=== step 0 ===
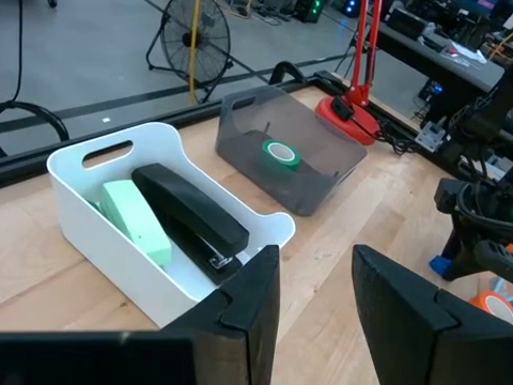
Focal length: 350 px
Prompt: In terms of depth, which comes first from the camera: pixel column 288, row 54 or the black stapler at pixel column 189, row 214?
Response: The black stapler at pixel column 189, row 214 is the nearer one.

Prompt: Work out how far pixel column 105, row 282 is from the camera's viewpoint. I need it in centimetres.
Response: Its depth is about 32.1 cm.

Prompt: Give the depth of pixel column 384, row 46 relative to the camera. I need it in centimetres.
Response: 103.4 cm or so.

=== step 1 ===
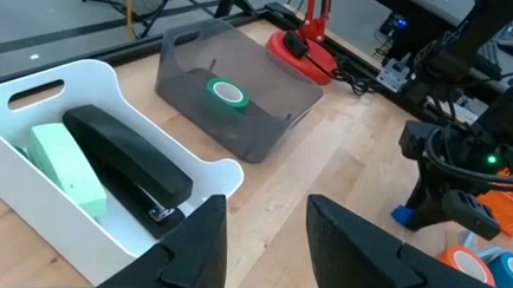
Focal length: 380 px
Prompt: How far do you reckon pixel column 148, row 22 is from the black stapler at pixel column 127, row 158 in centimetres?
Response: About 213.0 cm apart.

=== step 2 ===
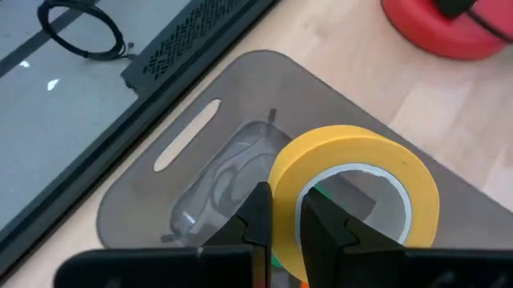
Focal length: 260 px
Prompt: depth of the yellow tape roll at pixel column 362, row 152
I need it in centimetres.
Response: Estimated at 9.2 cm.

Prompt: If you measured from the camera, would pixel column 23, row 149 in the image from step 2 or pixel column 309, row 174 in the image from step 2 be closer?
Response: Pixel column 309, row 174 in the image from step 2 is the nearer one.

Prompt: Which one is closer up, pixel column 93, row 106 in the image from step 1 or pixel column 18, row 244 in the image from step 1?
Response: Pixel column 18, row 244 in the image from step 1 is closer.

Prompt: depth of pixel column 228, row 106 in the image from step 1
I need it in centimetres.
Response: Close to 45.0 cm.

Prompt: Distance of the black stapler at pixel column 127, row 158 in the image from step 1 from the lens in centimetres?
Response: About 32.8 cm.

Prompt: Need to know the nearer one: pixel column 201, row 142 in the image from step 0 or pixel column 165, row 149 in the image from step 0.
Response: Pixel column 165, row 149 in the image from step 0 is nearer.

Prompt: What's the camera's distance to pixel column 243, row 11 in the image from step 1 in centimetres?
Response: I'd estimate 82.7 cm.

